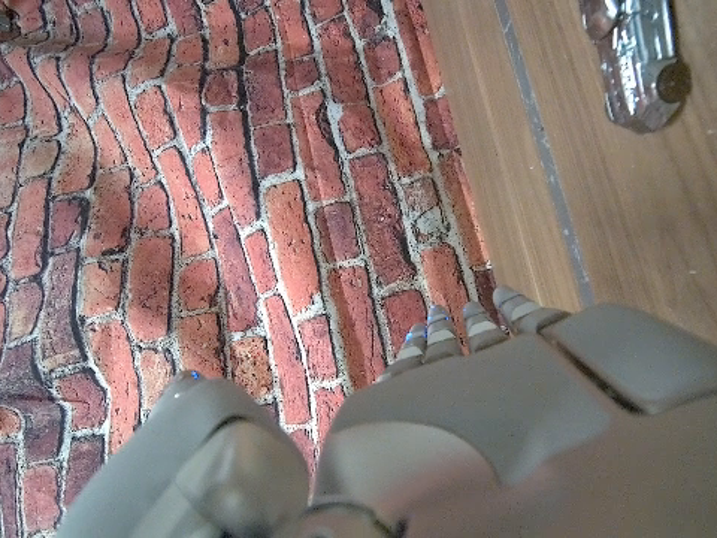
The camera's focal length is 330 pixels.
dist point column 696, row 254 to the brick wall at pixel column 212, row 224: 60.4 centimeters
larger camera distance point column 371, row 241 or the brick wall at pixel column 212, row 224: the brick wall at pixel column 212, row 224
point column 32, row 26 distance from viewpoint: 78.9 centimeters
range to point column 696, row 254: 12.6 centimeters
